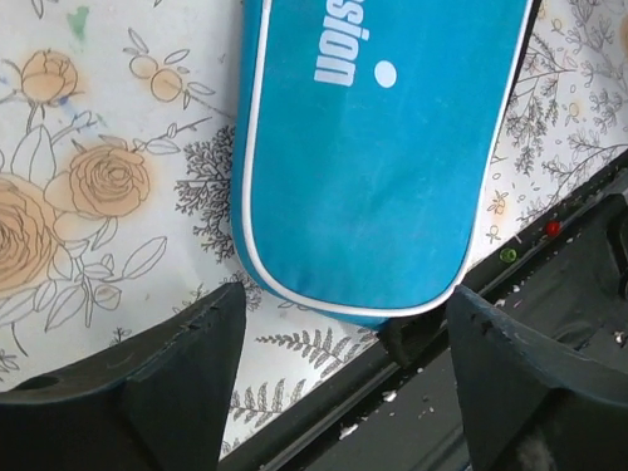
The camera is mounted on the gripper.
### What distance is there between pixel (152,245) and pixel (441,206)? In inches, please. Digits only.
4.6

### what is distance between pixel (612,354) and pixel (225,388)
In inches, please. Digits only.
11.1

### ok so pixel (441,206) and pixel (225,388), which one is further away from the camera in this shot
pixel (441,206)

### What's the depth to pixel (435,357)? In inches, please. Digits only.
9.6

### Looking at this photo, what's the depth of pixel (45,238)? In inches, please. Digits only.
6.8

